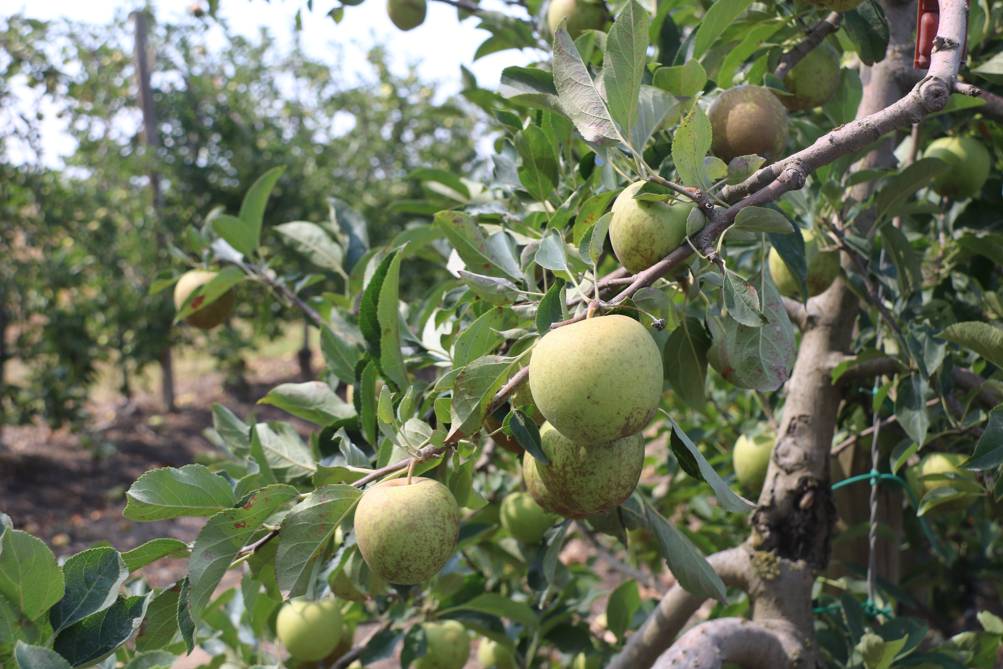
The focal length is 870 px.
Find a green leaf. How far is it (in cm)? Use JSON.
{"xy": [228, 543], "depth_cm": 56.6}
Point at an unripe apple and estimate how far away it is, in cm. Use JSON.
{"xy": [597, 378], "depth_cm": 48.1}
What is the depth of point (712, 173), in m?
0.548
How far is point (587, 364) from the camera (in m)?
0.482
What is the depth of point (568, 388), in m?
0.488
